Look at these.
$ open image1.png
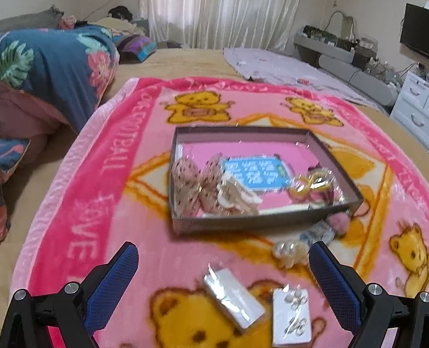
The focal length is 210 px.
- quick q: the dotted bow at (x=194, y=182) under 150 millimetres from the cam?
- no
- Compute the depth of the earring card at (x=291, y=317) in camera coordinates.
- 168 millimetres
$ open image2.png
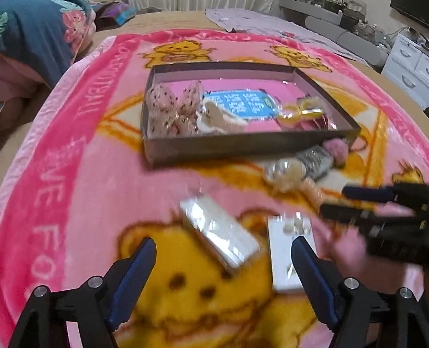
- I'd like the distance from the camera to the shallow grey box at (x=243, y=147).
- 236 millimetres
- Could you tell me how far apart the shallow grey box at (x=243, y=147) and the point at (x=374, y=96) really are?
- 529 millimetres
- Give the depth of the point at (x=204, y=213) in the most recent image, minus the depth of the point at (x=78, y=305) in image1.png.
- 118 millimetres
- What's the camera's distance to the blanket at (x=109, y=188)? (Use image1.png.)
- 322 millimetres
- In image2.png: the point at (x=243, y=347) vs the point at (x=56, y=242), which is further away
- the point at (x=56, y=242)
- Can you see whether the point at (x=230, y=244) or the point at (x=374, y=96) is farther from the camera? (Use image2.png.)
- the point at (x=374, y=96)
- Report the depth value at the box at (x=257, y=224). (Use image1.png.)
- 265 millimetres
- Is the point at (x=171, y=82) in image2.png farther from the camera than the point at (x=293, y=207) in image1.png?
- yes
